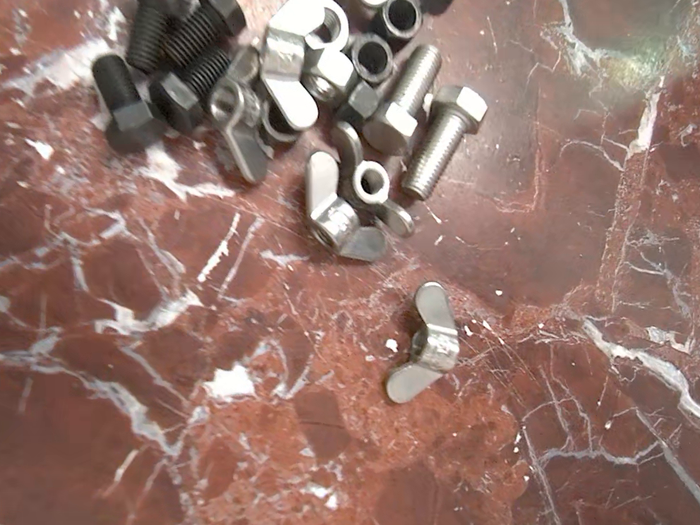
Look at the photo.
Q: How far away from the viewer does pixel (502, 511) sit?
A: The depth at pixel (502, 511) is 9.9 inches.
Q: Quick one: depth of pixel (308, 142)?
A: The range from the camera to pixel (308, 142) is 8.7 inches.
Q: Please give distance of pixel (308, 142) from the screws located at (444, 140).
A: A straight line from pixel (308, 142) to the screws located at (444, 140) would be 2.5 inches long.
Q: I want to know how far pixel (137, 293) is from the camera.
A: Pixel (137, 293) is at a depth of 7.6 inches.
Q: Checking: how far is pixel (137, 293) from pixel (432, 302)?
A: The vector from pixel (137, 293) to pixel (432, 302) has a length of 5.2 inches.
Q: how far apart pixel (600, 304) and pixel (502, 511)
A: As the crow flies, pixel (600, 304) to pixel (502, 511) is 4.6 inches.
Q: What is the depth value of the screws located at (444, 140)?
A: The screws located at (444, 140) sit 9.0 inches from the camera.
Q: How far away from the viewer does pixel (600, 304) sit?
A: The distance between the camera and pixel (600, 304) comes out to 10.9 inches.
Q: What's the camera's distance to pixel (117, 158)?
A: Pixel (117, 158) is at a depth of 7.6 inches.
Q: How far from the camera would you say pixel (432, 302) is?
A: In this image, the depth of pixel (432, 302) is roughly 8.9 inches.
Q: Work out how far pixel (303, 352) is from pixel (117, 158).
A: The actual distance between pixel (303, 352) and pixel (117, 158) is close to 4.4 inches.
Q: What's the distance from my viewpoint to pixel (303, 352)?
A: Pixel (303, 352) lies at roughly 8.6 inches from the camera.
